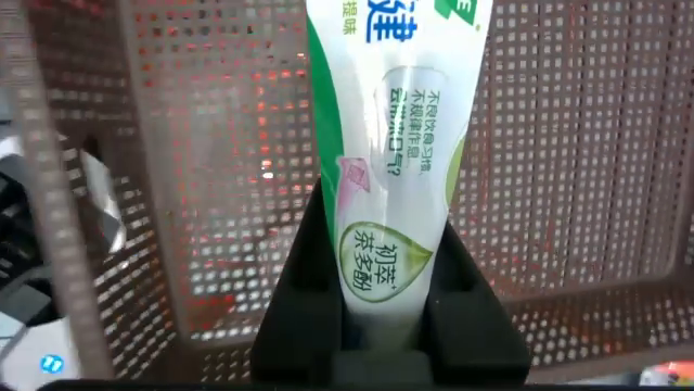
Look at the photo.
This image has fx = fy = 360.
In this photo, of the surface at x=152, y=158 and the surface at x=537, y=326, the one closer to the camera is the surface at x=152, y=158.
The depth of the surface at x=567, y=124 is 312mm.
The surface at x=603, y=168 is at a depth of 322mm.
The camera depth at the surface at x=574, y=105 is 308mm.
As the crow flies, the surface at x=537, y=326 to the surface at x=99, y=338 is 334mm.
Straight-line distance, the surface at x=222, y=249 to the surface at x=603, y=168: 346mm.
Along the camera's viewing axis, the surface at x=99, y=338 is 216mm out.
The camera sees the surface at x=222, y=249 at a depth of 295mm.
